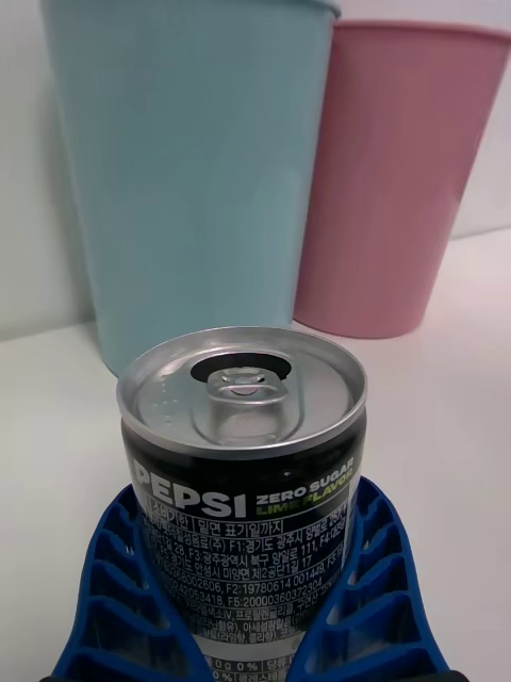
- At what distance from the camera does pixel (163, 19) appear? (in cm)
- 17.8 cm
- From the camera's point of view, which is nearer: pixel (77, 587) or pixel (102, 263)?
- pixel (77, 587)
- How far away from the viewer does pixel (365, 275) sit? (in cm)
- 34.4 cm
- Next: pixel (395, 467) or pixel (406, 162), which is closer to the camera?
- pixel (395, 467)
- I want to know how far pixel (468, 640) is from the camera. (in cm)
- 17.0 cm
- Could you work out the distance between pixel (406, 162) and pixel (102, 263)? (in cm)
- 21.9 cm
